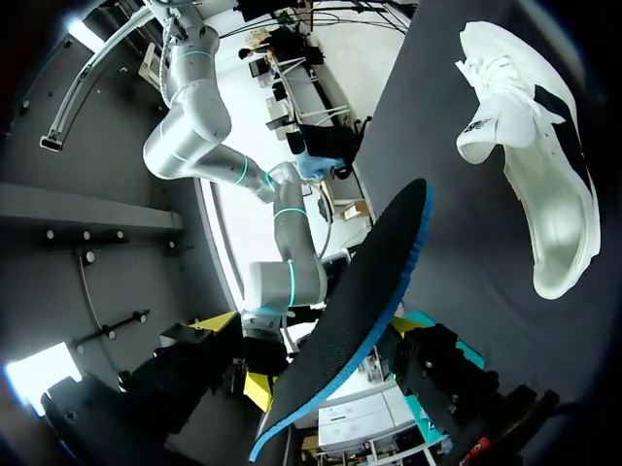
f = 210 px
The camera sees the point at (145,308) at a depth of 1830 millimetres.
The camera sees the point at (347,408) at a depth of 2390 millimetres.
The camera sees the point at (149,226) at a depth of 1997 millimetres.
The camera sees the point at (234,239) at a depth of 3291 millimetres.
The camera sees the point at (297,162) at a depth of 2257 millimetres.
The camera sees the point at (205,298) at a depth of 2898 millimetres.
